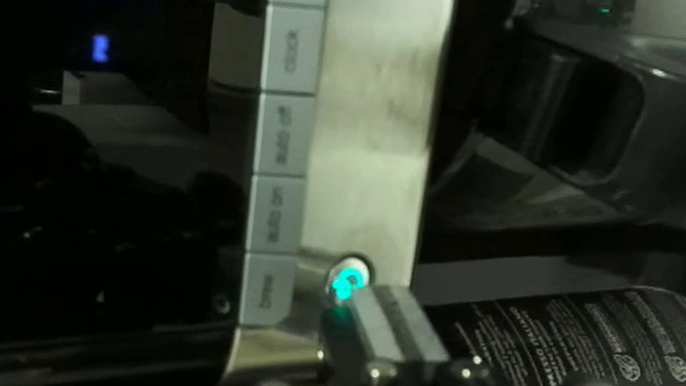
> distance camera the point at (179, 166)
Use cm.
14.4
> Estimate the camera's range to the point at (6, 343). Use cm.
13.2
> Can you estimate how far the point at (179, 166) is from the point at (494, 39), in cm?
9.3
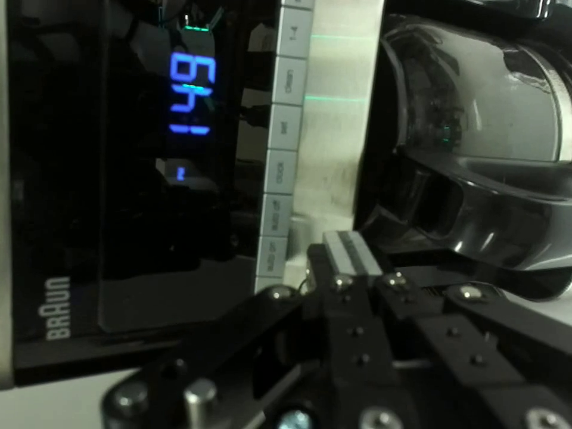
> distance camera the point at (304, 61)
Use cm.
15.9
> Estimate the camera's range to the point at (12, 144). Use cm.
12.1
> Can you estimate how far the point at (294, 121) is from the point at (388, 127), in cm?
6.2
